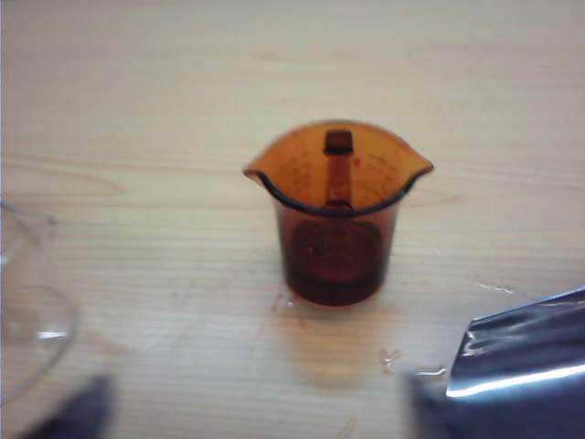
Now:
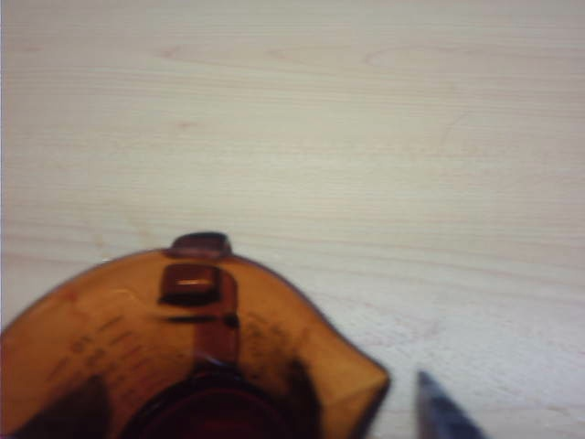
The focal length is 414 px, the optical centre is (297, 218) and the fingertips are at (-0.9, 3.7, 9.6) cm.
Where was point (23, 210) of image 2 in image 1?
[188, 147]
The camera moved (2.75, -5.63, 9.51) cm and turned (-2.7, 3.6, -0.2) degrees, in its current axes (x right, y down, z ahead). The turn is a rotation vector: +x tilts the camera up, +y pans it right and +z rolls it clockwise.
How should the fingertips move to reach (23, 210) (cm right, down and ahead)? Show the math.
Match in image 1: (188, 147)
Lens distortion: small
Corrected for the turn = (188, 147) rotated by (2.7, -3.6, 0.2) degrees = (159, 125)
Disparity in x = 159 − 23 = 136 px
Pixels from centre = 159 − 297 = -138 px
Depth = (focal length × move right − pixels from centre × move ahead) ÷ disparity = (414 × 2.75 − (-138) × 9.51) ÷ 136 = (1138.5 − (-1312.38)) ÷ 136 = 2450.88 ÷ 136 = 18.0 cm
Right of the camera = (x − centre x) × depth ÷ focal length = (23 − 297) × 18.0 ÷ 414 = -11.9 cm
Down from the camera = (y − centre y) × depth ÷ focal length = (210 − 218) × 18.0 ÷ 414 = -0.3 cm
Offset = (right, down, depth) − fingertips = (-11.9, -0.3, 18.0) − (-0.9, 3.7, 9.6) = (-11.0, -4.0, 8.4) cm
Between the fingers? no
